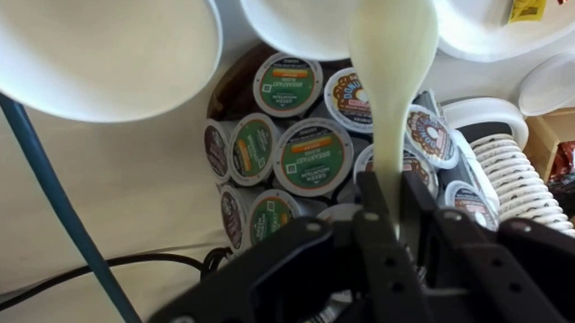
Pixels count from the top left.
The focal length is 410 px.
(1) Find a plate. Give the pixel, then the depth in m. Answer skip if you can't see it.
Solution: x=474, y=33, 0.343 meters
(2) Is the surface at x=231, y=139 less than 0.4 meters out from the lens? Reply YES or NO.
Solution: YES
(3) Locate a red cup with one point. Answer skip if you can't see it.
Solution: skip
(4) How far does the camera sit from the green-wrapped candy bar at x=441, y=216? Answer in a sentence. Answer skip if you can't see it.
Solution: skip
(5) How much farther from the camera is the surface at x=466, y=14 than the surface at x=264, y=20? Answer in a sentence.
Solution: Subtracting the depth of the surface at x=264, y=20 from that of the surface at x=466, y=14 gives 0.160 meters.
